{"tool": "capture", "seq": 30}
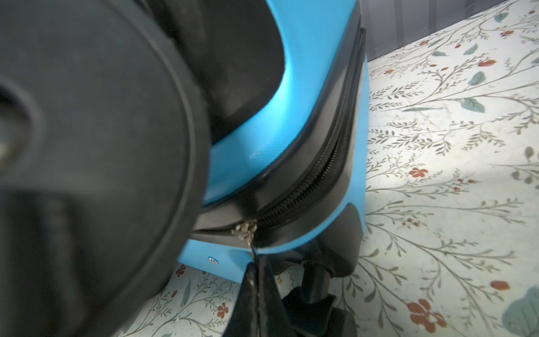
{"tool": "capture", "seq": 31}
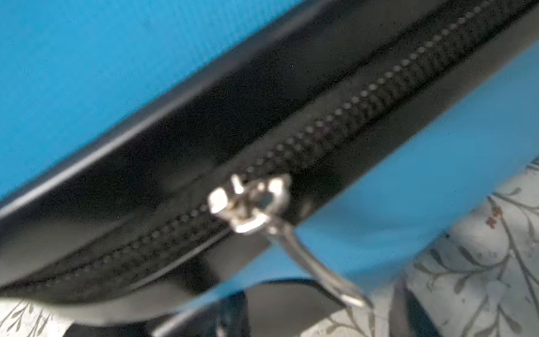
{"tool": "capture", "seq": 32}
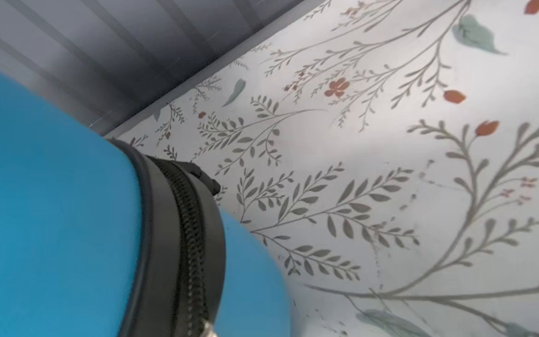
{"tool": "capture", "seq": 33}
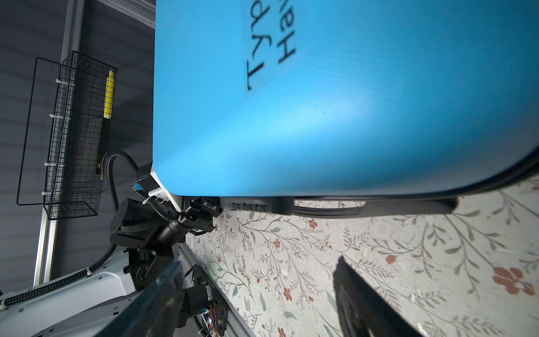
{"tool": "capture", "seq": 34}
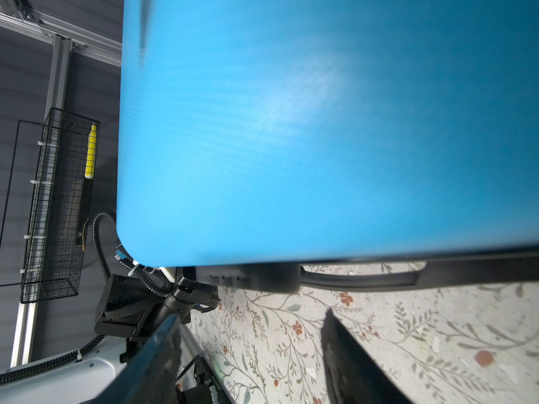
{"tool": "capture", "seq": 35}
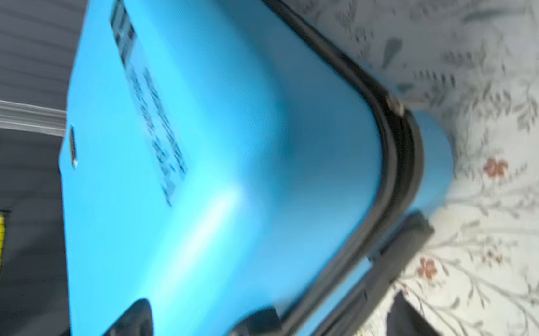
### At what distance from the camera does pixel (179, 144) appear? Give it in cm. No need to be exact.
16 cm

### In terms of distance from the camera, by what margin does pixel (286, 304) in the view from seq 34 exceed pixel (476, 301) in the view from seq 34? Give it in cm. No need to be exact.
15 cm

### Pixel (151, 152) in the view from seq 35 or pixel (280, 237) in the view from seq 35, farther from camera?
Pixel (151, 152) in the view from seq 35

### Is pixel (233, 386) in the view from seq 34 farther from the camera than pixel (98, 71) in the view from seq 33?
No

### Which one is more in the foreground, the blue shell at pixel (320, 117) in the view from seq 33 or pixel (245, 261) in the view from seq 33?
The blue shell at pixel (320, 117) in the view from seq 33

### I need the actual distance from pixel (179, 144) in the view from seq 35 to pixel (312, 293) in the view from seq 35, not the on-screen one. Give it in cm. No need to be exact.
12 cm

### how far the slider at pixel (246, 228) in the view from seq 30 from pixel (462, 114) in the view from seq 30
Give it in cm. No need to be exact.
29 cm

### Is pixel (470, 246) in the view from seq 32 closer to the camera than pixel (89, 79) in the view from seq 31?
No

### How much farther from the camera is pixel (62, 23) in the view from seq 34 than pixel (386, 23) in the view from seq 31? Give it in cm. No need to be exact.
47 cm

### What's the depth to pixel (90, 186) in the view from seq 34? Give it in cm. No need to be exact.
47 cm

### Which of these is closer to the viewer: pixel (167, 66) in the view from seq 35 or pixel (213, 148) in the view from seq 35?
Pixel (213, 148) in the view from seq 35

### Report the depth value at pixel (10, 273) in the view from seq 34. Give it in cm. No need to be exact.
49 cm

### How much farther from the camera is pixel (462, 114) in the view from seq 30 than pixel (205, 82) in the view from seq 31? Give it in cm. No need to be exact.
16 cm

